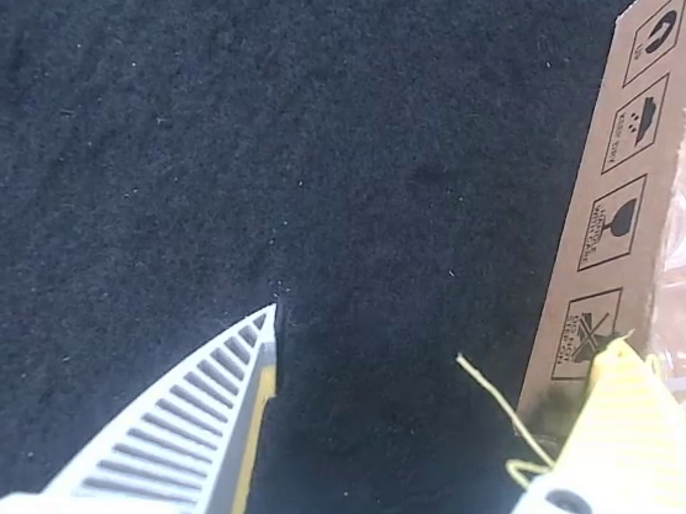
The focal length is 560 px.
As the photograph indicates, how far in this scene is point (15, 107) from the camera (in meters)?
0.16

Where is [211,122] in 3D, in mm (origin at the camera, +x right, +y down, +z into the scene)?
(-39, -40, 166)

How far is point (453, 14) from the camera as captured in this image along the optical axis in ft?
0.62

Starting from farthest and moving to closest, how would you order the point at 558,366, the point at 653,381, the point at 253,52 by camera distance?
the point at 253,52
the point at 558,366
the point at 653,381

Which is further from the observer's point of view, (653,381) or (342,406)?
(342,406)

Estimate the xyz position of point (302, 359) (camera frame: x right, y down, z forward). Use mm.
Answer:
(-11, 28, 156)

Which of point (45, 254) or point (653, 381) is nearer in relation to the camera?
point (653, 381)

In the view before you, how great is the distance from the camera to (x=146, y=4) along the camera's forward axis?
17.1 cm

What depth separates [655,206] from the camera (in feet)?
0.45

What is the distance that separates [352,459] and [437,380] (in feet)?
0.11

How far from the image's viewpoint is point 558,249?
176 millimetres

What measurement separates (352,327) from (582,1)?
14.5 cm

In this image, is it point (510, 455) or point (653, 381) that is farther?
point (510, 455)

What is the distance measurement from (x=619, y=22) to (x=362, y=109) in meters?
0.10

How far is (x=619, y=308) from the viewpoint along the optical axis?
12.9 centimetres

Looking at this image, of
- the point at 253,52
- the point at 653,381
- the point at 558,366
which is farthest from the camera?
the point at 253,52

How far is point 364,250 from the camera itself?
0.544ft

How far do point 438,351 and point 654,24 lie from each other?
0.12 m

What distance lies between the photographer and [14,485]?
13.9 cm

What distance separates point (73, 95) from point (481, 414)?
0.489 ft

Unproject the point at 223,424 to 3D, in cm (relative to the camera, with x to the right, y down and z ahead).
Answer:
(-2.1, 2.9, 9.8)

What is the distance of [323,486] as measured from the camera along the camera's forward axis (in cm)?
15.0

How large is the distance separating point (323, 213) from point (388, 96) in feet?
0.15
